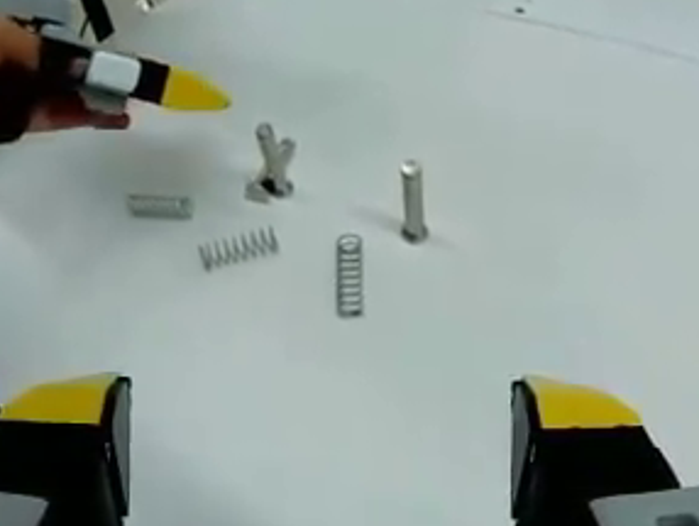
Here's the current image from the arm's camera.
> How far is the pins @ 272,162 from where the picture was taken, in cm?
34.2 centimeters.
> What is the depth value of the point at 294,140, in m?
0.404 meters.
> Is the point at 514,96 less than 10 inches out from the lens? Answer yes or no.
No.
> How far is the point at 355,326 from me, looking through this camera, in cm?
29.6 centimeters.
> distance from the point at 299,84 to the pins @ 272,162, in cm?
14.9 centimeters.
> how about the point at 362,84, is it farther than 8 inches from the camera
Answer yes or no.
Yes.
